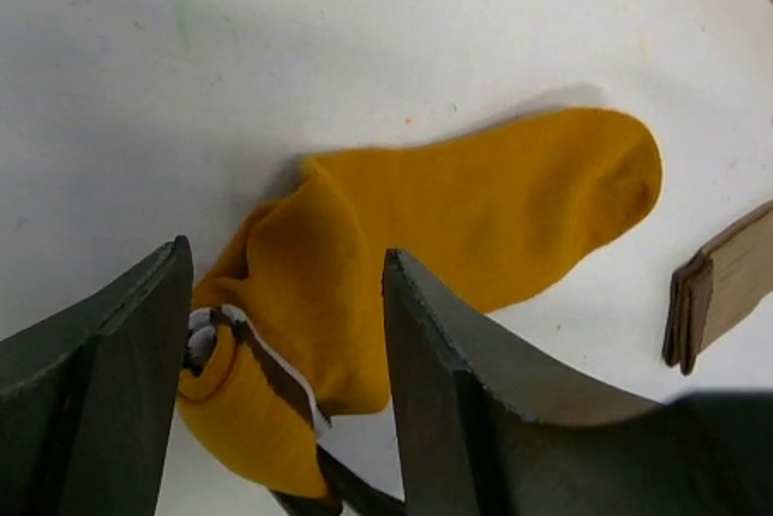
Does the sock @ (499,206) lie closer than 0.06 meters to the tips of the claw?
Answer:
no
